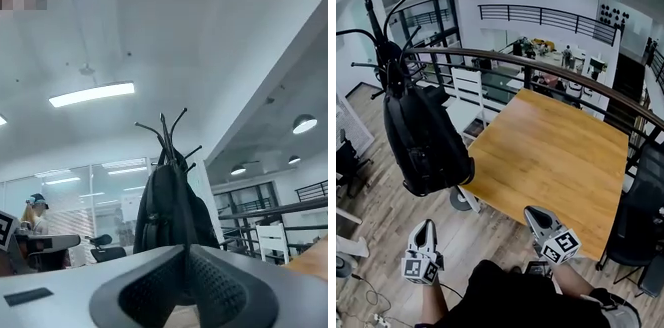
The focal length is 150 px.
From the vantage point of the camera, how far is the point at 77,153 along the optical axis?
120.55 inches

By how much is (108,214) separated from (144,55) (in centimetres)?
275.7

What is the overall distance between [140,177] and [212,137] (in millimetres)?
1497

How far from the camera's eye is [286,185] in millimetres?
5355

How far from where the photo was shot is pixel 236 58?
151.4cm

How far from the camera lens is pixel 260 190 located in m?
5.507

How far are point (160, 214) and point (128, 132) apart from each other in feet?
9.622

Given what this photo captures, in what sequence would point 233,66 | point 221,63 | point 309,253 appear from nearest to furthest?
point 309,253, point 233,66, point 221,63

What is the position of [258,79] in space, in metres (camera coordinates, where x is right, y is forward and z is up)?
(0.879, 1.203, 0.846)

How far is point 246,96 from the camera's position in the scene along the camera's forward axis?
1.443 meters

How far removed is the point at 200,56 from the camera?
2.378 metres

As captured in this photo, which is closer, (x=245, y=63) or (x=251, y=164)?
(x=245, y=63)

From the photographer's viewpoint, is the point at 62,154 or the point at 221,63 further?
the point at 62,154

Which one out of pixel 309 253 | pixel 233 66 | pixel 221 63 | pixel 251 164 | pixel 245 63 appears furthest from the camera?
pixel 251 164

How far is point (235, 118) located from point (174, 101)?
5.474ft

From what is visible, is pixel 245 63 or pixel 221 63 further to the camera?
pixel 221 63

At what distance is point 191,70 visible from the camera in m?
2.548

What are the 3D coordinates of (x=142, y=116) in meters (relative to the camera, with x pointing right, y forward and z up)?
(-0.470, 3.229, 1.012)

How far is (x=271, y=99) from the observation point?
9.110ft

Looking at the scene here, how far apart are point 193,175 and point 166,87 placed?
5.904 feet

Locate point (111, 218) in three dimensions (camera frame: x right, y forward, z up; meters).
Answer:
(-0.935, 2.545, -0.932)

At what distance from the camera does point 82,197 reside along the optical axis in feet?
8.905

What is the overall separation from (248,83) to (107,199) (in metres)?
2.756
